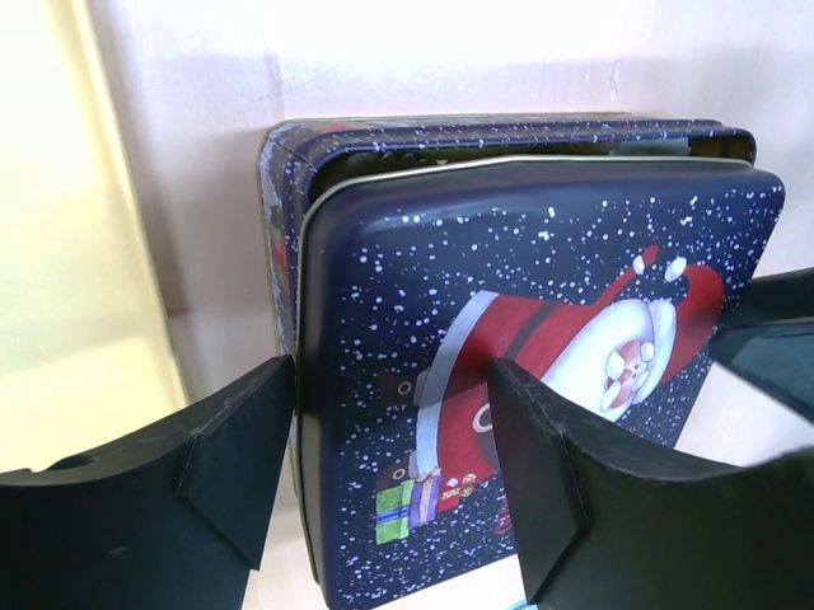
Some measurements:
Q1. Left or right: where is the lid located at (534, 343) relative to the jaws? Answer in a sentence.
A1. Relative to my fingers, the lid located at (534, 343) is on my right.

